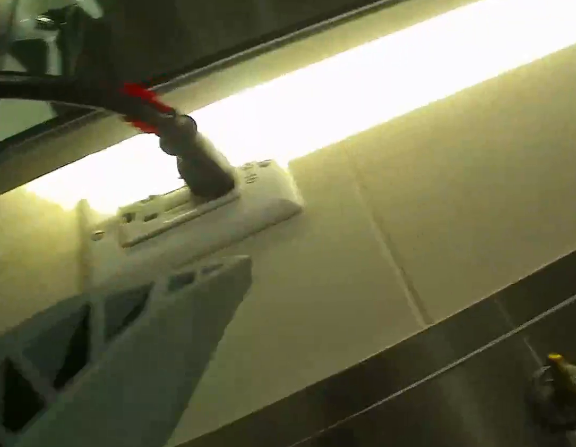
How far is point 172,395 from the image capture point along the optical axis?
96 mm

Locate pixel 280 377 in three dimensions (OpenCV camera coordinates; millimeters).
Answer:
(-5, 66, 237)

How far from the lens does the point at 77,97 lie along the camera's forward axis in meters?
0.219

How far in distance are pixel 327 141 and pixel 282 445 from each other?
0.159m

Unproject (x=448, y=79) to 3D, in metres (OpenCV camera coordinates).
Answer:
(0.093, -0.085, 0.298)

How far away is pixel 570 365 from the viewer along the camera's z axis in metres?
0.192

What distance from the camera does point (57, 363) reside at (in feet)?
0.282

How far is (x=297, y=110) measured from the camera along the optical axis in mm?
311

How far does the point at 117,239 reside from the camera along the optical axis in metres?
0.299

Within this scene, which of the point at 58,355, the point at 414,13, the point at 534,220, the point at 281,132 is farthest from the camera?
the point at 281,132

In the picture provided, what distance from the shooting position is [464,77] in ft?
0.970

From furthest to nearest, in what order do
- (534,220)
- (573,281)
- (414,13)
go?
(414,13) > (534,220) > (573,281)

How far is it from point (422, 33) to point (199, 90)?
13.2 cm

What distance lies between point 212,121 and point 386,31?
0.112 metres

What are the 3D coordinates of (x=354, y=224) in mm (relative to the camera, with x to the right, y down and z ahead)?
(31, 2, 266)

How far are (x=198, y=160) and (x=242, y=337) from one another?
0.288 ft

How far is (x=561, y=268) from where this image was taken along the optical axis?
216mm

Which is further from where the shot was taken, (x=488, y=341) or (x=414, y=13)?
(x=414, y=13)

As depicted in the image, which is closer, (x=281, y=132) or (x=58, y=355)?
(x=58, y=355)

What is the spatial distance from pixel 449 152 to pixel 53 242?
0.749ft

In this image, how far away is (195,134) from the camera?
26.4cm

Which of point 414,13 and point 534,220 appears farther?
point 414,13

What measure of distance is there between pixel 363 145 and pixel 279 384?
132mm
